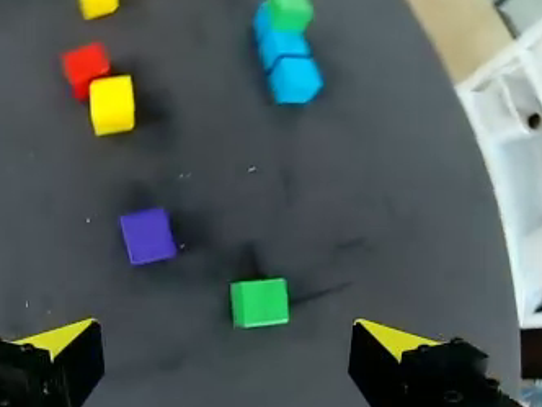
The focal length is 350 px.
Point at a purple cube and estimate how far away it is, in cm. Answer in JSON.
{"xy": [144, 237], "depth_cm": 20.8}
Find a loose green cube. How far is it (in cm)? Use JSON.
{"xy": [258, 301], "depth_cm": 21.7}
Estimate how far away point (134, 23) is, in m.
0.283
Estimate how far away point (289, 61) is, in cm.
27.7
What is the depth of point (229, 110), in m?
0.282
